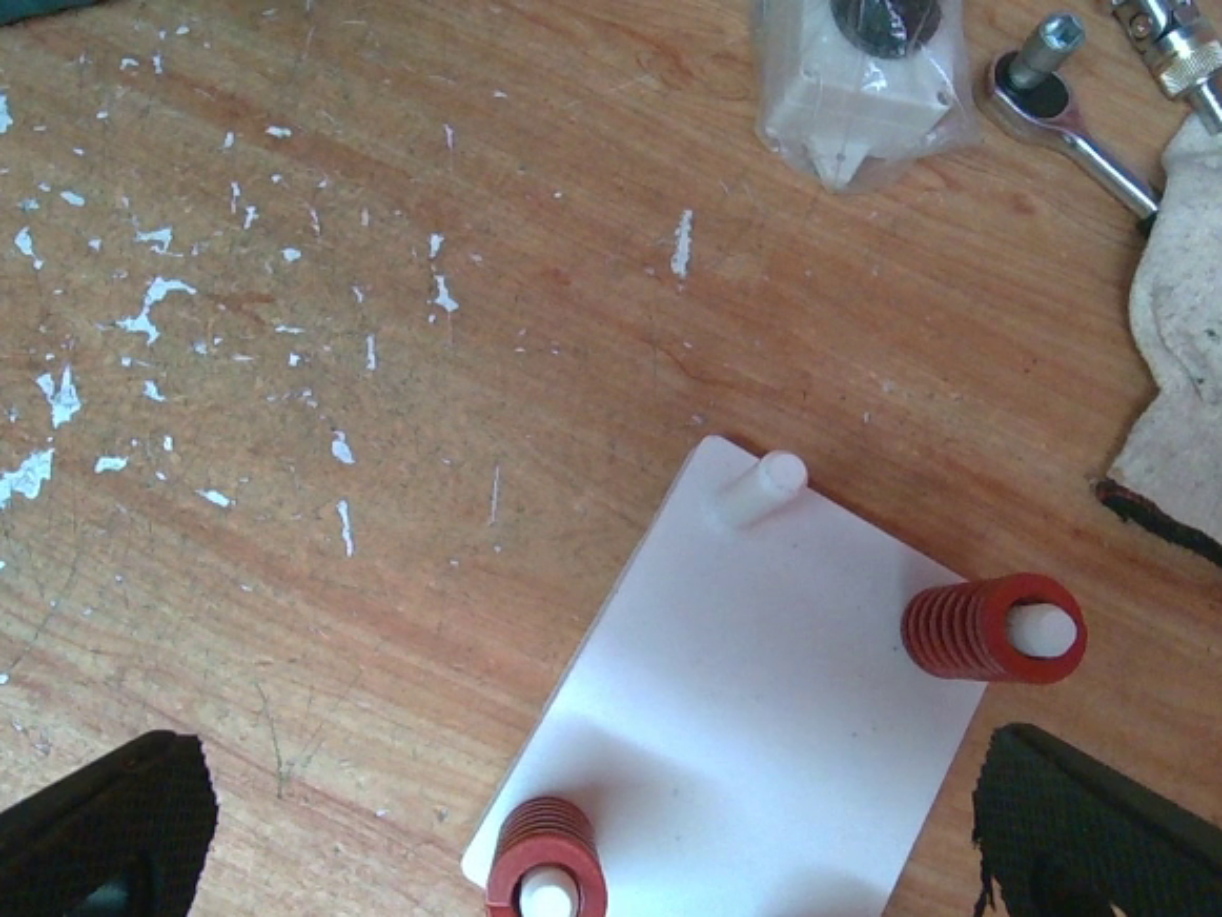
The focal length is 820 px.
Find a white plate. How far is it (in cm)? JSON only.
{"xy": [762, 699], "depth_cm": 25.8}
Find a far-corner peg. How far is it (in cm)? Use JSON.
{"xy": [762, 488], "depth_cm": 21.4}
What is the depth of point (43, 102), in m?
0.296
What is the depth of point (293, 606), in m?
0.269
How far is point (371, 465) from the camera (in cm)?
27.9
